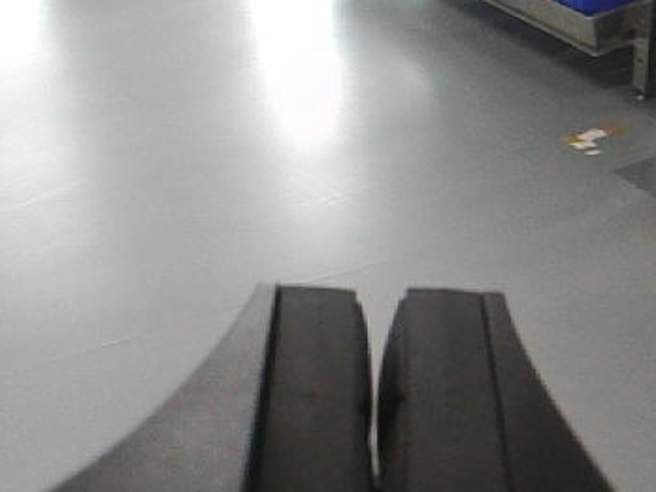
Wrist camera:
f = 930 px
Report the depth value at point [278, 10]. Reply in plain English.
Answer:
Measured from the camera, point [278, 10] is 115.1 inches away.
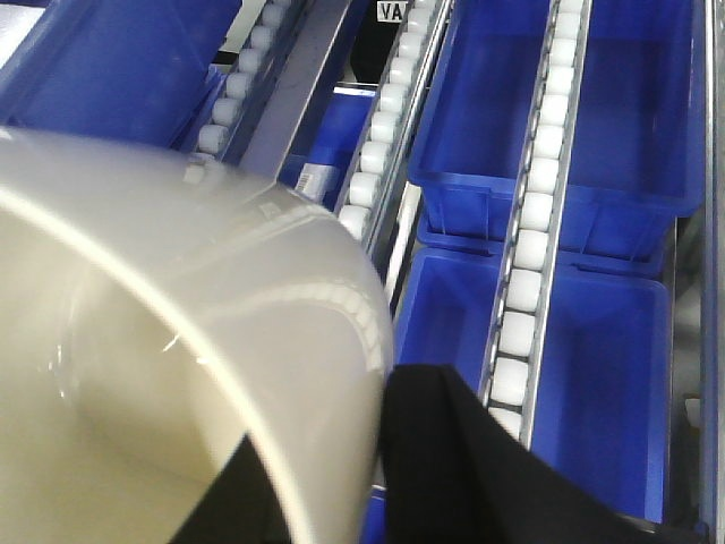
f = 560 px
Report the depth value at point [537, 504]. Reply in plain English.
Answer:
Measured from the camera, point [537, 504] is 2.8 inches away.
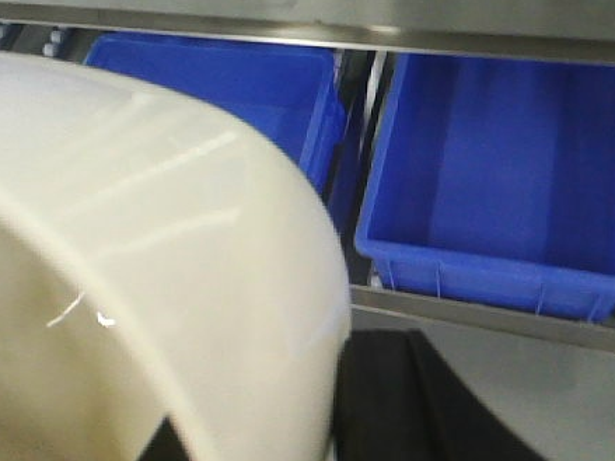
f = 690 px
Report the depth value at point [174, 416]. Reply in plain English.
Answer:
Measured from the camera, point [174, 416] is 3.1 inches away.
